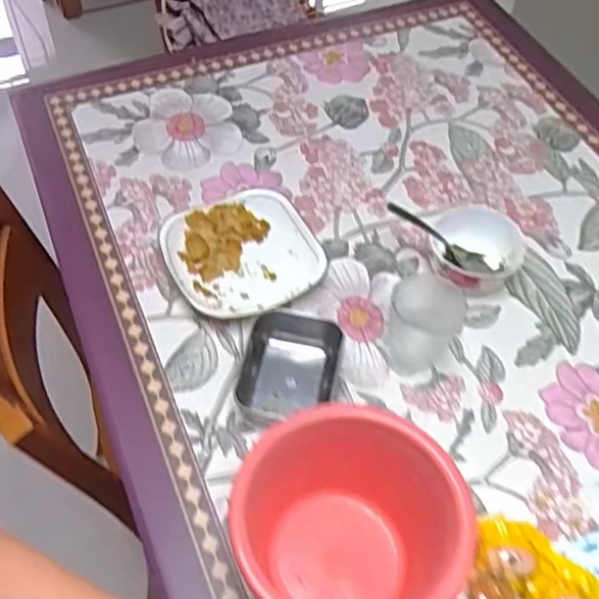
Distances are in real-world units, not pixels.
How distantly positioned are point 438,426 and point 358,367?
0.108 meters

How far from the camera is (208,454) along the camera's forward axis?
0.713 m

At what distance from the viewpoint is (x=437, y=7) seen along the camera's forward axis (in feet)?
3.907

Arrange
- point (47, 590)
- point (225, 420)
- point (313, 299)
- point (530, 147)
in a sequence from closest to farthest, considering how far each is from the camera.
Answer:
point (47, 590) → point (225, 420) → point (313, 299) → point (530, 147)

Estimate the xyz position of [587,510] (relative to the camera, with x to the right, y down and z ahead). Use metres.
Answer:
(0.287, 0.212, 0.696)

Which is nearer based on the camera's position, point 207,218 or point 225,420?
point 225,420

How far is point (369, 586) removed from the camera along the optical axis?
0.655m

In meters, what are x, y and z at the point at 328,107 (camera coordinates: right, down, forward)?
(0.040, -0.282, 1.024)

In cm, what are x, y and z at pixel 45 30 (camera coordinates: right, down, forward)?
(-91.9, -97.1, 246.8)

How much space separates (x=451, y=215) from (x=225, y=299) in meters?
0.297

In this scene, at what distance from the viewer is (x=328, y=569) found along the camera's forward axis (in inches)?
25.63

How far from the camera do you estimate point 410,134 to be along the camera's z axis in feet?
3.296

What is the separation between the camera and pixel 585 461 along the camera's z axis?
0.732 metres

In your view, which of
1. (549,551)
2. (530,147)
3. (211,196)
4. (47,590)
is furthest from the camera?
(530,147)

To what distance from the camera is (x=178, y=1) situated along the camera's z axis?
4.638ft

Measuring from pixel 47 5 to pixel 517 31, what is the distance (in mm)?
1698

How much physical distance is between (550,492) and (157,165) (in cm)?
63.5

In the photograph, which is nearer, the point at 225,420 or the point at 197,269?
the point at 225,420

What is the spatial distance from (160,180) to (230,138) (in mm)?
122

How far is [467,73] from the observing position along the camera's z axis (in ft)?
3.603

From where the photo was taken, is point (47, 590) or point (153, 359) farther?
point (153, 359)

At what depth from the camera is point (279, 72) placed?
3.528ft

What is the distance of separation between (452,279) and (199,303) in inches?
11.68
